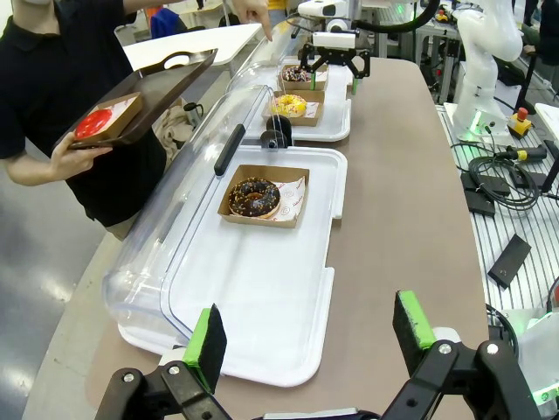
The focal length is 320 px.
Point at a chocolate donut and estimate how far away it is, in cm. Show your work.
Location: (254, 197)
Endpoints: (229, 197), (279, 197)
Size in pixels = 279 - 229 = 50 px
True size ~ 9.1 cm
Depth = focal length * true size / size in pixels = 320 * 9.1 / 50 = 58.2 cm
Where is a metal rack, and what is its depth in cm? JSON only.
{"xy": [507, 175], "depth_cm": 76.3}
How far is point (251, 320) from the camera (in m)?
0.43
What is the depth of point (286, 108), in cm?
74.7
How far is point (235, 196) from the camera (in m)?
0.57
